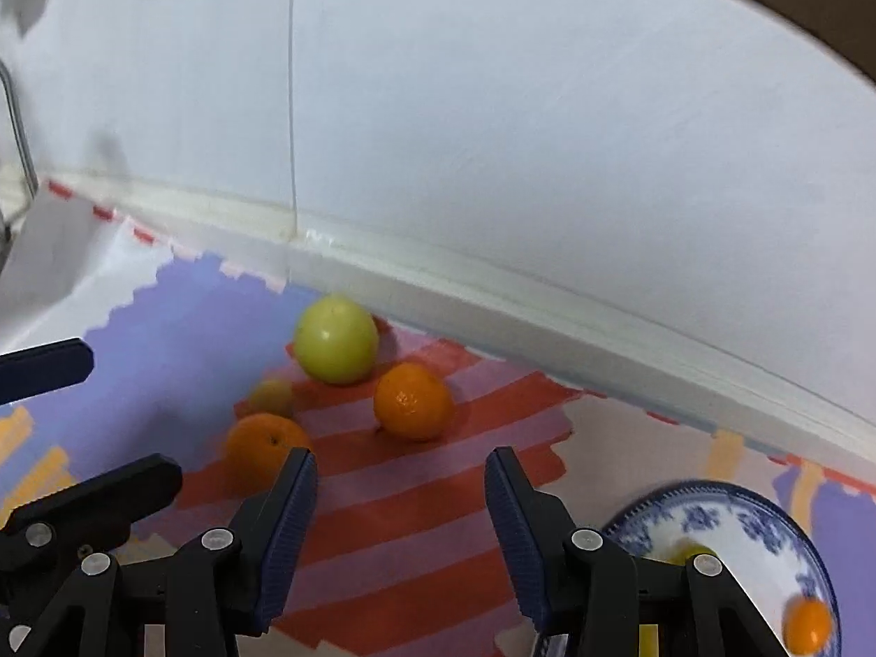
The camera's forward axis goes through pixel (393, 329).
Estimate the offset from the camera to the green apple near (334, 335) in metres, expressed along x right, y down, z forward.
(-0.035, -0.003, 0.224)
